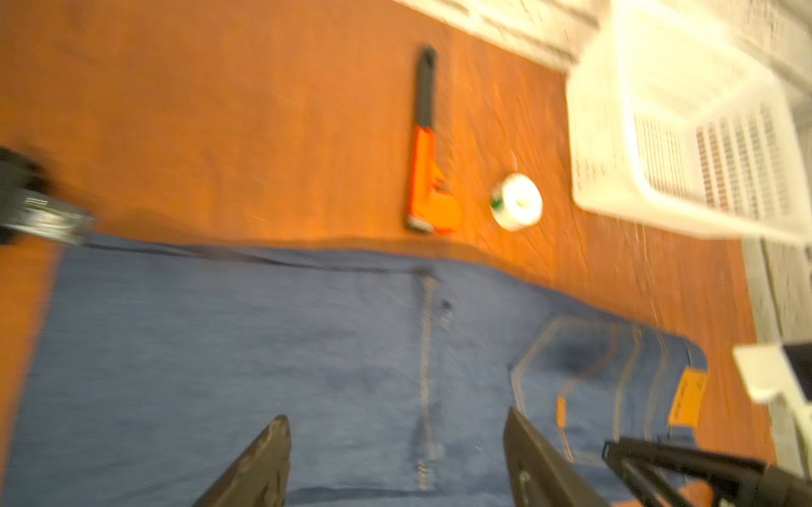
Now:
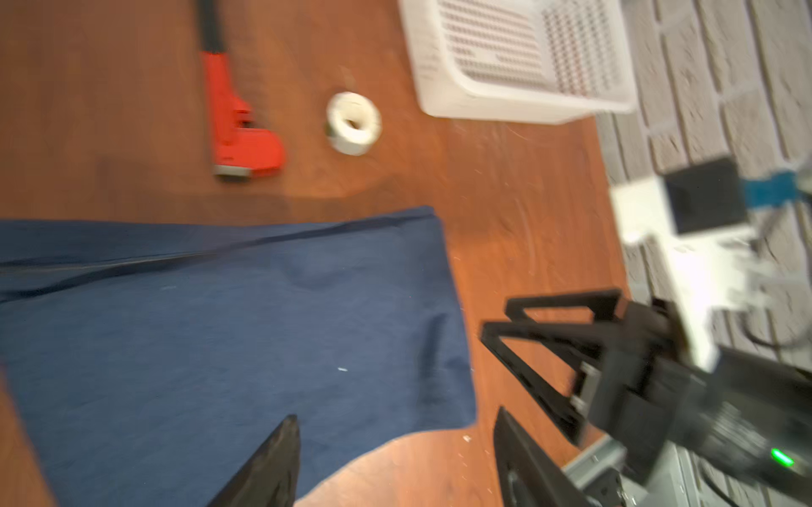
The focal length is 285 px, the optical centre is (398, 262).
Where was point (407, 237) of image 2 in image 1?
[553, 319]
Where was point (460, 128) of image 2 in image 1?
[604, 223]
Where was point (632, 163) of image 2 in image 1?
[786, 295]
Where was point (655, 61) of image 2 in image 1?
out of view
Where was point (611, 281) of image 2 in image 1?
[752, 425]
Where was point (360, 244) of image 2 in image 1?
[511, 315]
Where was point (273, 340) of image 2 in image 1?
[423, 386]
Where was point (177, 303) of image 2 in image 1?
[359, 328]
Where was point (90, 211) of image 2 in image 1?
[315, 234]
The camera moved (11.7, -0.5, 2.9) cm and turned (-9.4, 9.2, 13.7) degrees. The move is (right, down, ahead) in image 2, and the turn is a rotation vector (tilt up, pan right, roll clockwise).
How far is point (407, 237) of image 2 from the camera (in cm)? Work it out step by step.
Match in image 1: (553, 319)
Lens distortion: small
With the camera's turn undone = (553, 319) rotated by (9.4, -9.2, -13.7) degrees = (500, 240)
Parallax in x = 500 − 407 = 93 px
Pixels from centre = 500 − 398 = 102 px
Depth = (focal length × move right − pixels from centre × move ahead) / parallax = (285 × 11.7 − 102 × 2.9) / 93 = (3334.5 − 295.8) / 93 = 3038.7 / 93 = 32.7 cm
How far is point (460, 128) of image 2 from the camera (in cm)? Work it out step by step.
Match in image 1: (604, 223)
Lens distortion: small
With the camera's turn undone = (604, 223) rotated by (9.4, -9.2, -13.7) degrees = (530, 139)
Parallax in x = 530 − 460 = 70 px
Pixels from centre = 530 − 398 = 132 px
Depth = (focal length × move right − pixels from centre × move ahead) / parallax = (285 × 11.7 − 132 × 2.9) / 70 = (3334.5 − 382.8) / 70 = 2951.7 / 70 = 42.2 cm
